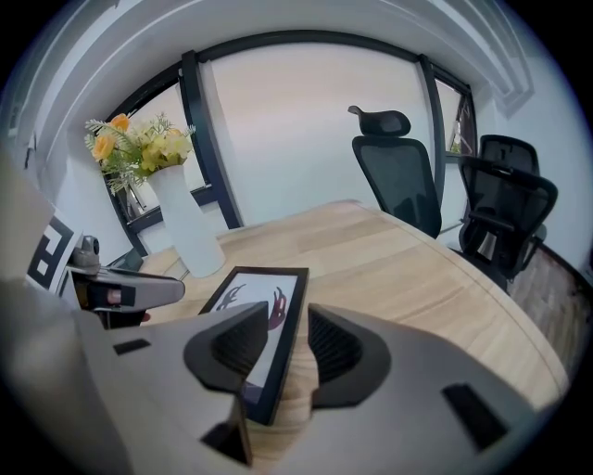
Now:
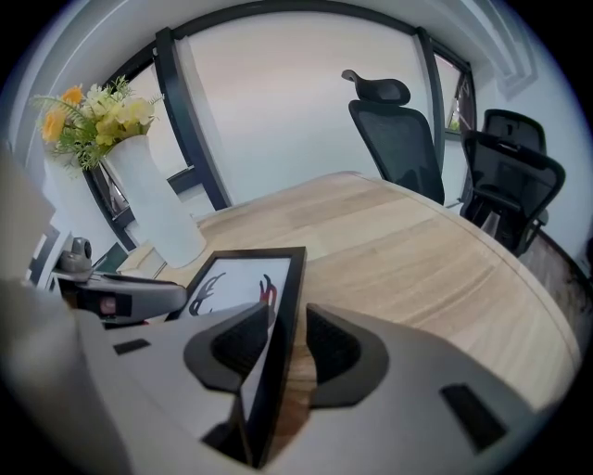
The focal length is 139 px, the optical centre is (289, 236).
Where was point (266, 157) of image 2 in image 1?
[277, 181]
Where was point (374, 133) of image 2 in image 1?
[374, 166]
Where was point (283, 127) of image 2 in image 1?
[293, 154]
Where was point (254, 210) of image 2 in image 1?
[266, 232]
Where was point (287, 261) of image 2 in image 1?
[294, 278]
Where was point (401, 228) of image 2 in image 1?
[386, 255]
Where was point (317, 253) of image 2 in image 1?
[317, 273]
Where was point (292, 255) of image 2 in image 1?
[298, 274]
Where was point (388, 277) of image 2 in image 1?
[369, 293]
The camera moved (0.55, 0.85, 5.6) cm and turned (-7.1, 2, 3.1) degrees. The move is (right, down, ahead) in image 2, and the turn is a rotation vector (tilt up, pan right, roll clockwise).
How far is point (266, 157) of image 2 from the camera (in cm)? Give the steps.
Same point in image 1: (277, 181)
Lens distortion: too large to triangulate
Estimated depth ≈ 67.6 cm
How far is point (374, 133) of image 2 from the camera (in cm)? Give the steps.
Same point in image 1: (374, 166)
Lens distortion: too large to triangulate
Estimated depth ≈ 32.9 cm
